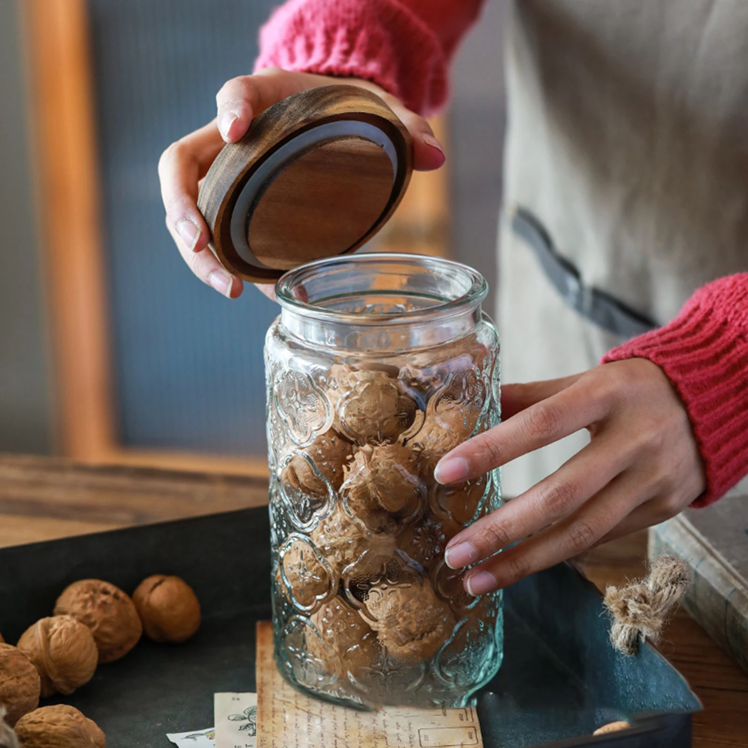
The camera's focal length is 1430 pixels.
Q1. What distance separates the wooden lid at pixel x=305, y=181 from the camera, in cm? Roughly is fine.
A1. 59

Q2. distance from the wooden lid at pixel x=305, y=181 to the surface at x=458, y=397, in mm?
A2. 110

